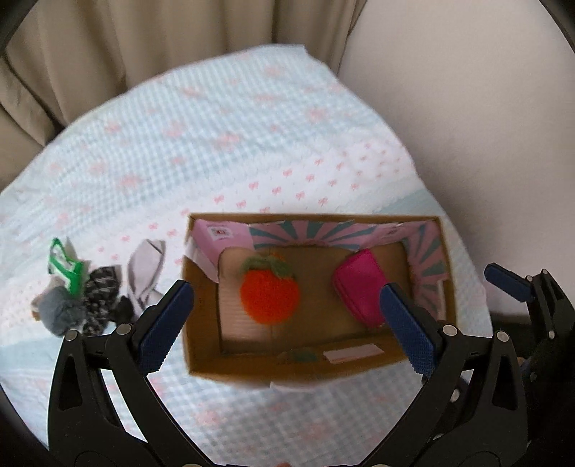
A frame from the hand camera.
In this image, the depth of the cardboard box @ (230, 374) is roughly 17.6 cm.
Along the camera's viewing axis, the surface at (308, 140) is 39.7 cm out.
The distance from the camera to the pale folded cloth @ (146, 273) comes out to 28.1 cm.
The distance from the camera to the bed cover @ (180, 144) comes out to 36.8 cm.
The distance between the lens and the surface at (218, 285) is 28.3 cm.
Between the surface at (237, 244) and the surface at (122, 85), the greater distance from the camera belongs to the surface at (122, 85).
